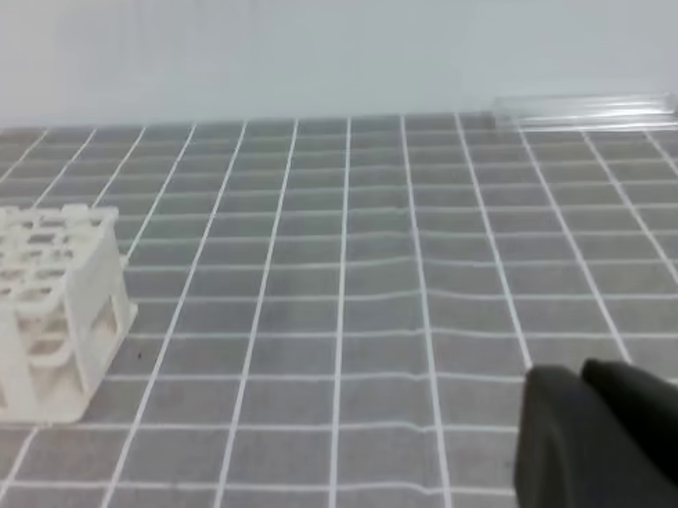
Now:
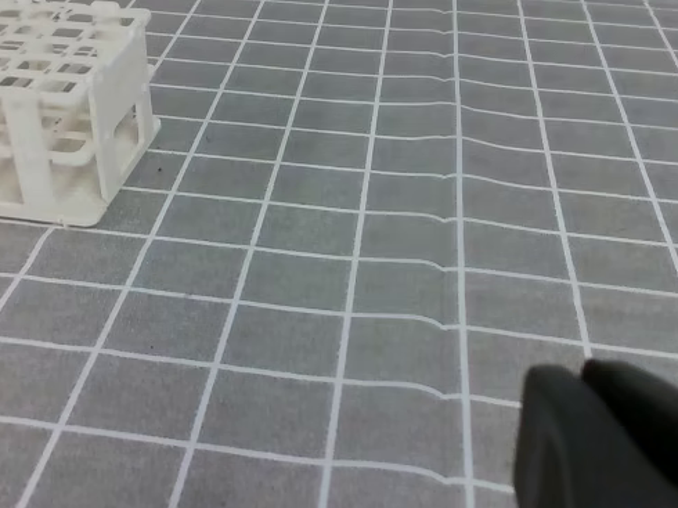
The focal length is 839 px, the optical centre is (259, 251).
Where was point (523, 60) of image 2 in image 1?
[476, 207]
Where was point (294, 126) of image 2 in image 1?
[265, 296]
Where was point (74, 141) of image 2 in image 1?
[52, 342]
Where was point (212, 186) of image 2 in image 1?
[191, 366]
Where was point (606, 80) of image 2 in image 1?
[557, 219]
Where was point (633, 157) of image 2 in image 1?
[591, 293]
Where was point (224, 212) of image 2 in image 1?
[205, 392]
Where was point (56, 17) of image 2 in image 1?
[30, 224]
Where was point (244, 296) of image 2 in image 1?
[229, 480]
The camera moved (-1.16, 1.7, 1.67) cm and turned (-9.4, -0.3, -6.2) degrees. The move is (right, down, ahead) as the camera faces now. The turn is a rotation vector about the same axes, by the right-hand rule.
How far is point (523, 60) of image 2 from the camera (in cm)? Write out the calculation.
In image 1: (476, 207)
Lens distortion: small
With the camera's turn undone = (476, 207) rotated by (9.4, 0.3, 6.2) degrees = (496, 91)
Parallax in y = 91 − 60 = 31 px
Pixels from centre = 91 − 251 = -160 px
Depth = (focal length × move down − pixels from centre × move ahead) / parallax = (839 × 1.7 − (-160) × 1.67) / 31 = (1426.3 − (-267.2)) / 31 = 1693.5 / 31 = 54.6 cm
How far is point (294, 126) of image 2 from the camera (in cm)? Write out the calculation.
In image 1: (265, 296)
Lens distortion: small
With the camera's turn undone = (265, 296) rotated by (9.4, 0.3, 6.2) degrees = (272, 159)
Parallax in y = 159 − 126 = 33 px
Pixels from centre = 159 − 251 = -92 px
Depth = (focal length × move down − pixels from centre × move ahead) / parallax = (839 × 1.7 − (-92) × 1.67) / 33 = (1426.3 − (-153.64)) / 33 = 1579.94 / 33 = 47.9 cm
